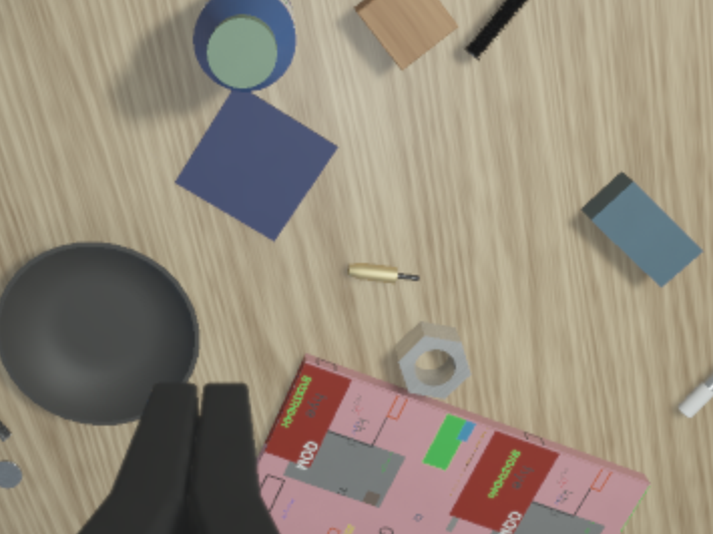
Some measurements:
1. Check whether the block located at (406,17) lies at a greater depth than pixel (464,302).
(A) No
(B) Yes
A
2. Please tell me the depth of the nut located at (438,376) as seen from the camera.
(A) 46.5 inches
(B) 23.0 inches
B
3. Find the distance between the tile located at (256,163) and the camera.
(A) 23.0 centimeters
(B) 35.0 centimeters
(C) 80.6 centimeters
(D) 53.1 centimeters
D
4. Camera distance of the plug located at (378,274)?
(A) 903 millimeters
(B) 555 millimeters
B
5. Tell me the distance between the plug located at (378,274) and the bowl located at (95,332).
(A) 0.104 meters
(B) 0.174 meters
B
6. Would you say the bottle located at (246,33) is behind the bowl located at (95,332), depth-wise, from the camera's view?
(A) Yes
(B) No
B
